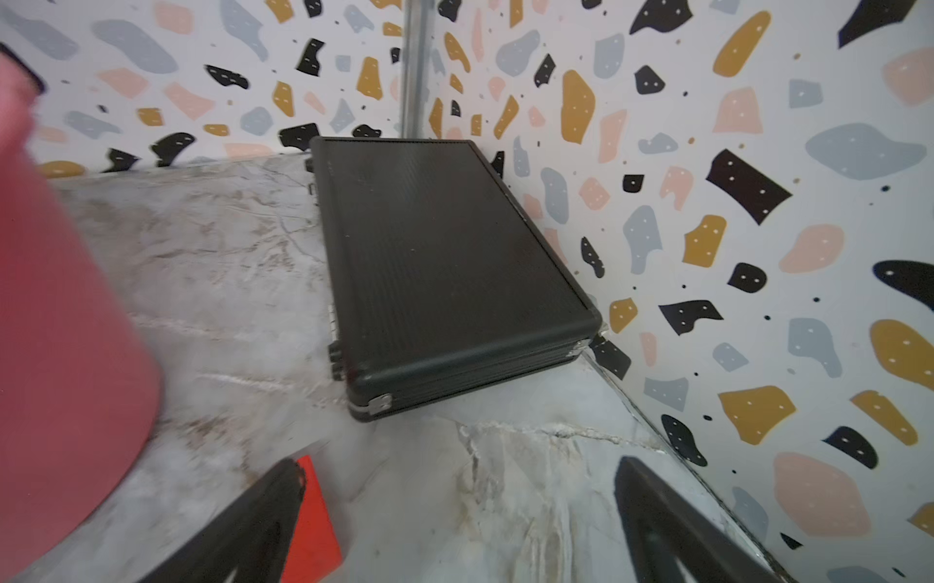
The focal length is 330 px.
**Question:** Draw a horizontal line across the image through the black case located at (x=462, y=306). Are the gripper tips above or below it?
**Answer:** below

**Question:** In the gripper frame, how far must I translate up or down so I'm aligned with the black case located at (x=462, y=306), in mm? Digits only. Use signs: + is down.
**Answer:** 35

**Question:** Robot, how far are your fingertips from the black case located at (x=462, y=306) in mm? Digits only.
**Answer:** 160

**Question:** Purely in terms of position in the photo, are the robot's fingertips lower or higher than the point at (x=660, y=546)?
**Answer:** higher

